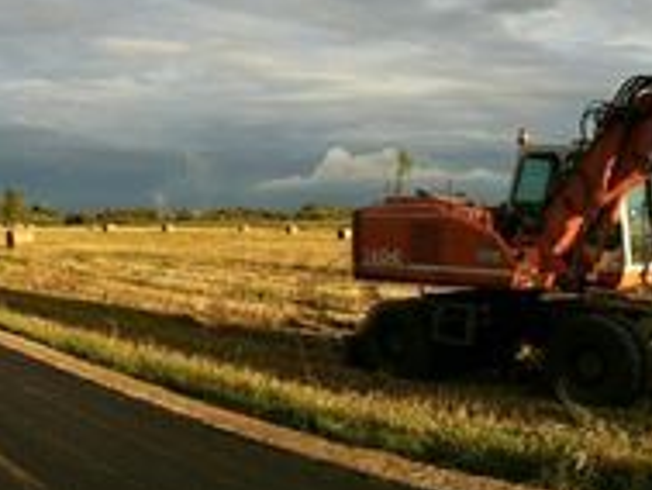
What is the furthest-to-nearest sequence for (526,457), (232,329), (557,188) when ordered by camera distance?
(232,329) > (557,188) > (526,457)

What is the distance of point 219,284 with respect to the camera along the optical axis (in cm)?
4214

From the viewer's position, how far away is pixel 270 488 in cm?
1260

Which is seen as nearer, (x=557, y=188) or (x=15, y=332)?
(x=557, y=188)

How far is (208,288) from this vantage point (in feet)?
133

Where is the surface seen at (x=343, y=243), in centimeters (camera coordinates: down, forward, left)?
(-7, 7532, -84)

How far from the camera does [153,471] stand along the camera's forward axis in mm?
13484

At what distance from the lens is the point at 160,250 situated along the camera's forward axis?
233 ft

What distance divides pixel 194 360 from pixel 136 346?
2317 millimetres

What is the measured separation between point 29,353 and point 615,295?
320 inches

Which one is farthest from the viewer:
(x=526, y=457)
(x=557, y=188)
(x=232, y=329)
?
(x=232, y=329)

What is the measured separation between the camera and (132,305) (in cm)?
3573

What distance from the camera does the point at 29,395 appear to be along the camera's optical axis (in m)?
19.2

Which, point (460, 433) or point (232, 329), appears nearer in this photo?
point (460, 433)

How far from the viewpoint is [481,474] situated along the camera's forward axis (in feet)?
41.5

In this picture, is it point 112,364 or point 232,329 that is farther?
point 232,329

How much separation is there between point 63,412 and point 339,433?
3363 mm

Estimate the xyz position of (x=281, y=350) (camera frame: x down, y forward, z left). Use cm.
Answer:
(115, 2450, 39)

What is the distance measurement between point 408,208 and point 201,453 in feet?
19.3

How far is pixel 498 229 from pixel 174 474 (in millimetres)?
6443

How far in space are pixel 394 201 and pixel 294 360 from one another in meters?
3.21

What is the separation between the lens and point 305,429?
50.6 ft

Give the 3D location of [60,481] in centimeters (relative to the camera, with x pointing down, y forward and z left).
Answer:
(137, 1320, 145)
